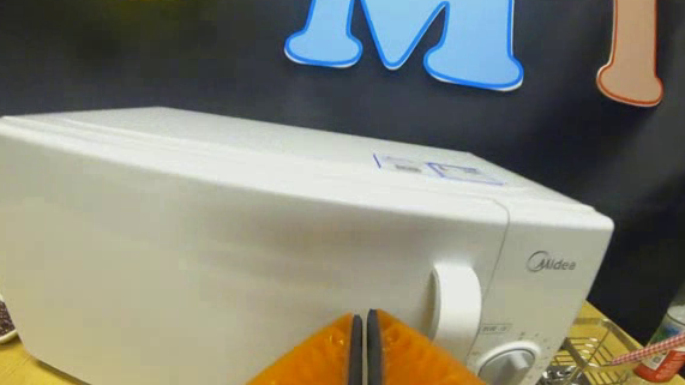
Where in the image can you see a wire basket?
[586, 373]

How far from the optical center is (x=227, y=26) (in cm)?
50.7

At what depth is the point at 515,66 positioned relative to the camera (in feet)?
1.59

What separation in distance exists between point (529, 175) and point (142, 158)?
0.50m

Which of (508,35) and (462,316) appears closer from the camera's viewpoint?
(462,316)

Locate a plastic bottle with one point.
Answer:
(682, 319)

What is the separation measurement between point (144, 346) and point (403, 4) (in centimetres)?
53.3

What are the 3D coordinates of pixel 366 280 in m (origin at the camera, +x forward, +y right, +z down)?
(0.174, 0.011, 0.046)

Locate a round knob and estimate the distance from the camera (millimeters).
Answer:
(508, 367), 188 millimeters

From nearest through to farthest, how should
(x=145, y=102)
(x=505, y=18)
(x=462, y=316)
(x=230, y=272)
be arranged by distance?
(x=462, y=316) → (x=230, y=272) → (x=505, y=18) → (x=145, y=102)

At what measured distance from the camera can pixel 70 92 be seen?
543mm

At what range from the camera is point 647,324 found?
54.3 cm

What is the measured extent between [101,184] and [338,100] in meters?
0.40

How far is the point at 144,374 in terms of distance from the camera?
8.16 inches

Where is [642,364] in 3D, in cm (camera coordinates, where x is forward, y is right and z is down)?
(28.6, 31.1, 22.1)

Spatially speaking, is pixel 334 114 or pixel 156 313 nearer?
pixel 156 313

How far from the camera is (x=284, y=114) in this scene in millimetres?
530

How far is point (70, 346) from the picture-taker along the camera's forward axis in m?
0.21

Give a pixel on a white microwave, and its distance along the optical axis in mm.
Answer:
(256,241), 170 mm

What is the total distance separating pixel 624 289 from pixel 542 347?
0.52m

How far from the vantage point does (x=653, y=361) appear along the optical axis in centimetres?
27.2
